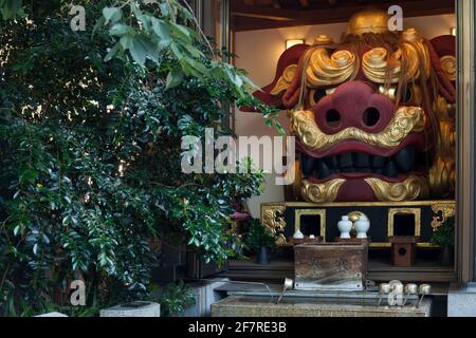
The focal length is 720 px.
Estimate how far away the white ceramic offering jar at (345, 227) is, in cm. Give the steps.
Endpoints: (344, 215), (344, 238)
True size: about 18.3 cm
Apparent size = 238 - 215 = 23 px
Distance from the camera = focal length * true size / apparent size = 720 * 18.3 / 23 = 572.9 cm
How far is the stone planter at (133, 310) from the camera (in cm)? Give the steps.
Endpoints: (100, 310), (160, 310)
True size: about 33.9 cm
Apparent size = 160 - 100 = 60 px
Distance from the camera = focal length * true size / apparent size = 720 * 33.9 / 60 = 406.8 cm
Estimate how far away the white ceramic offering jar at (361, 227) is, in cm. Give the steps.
Endpoints: (361, 213), (361, 238)
True size: about 19.5 cm
Apparent size = 238 - 213 = 25 px
Distance from the camera = focal length * true size / apparent size = 720 * 19.5 / 25 = 561.6 cm
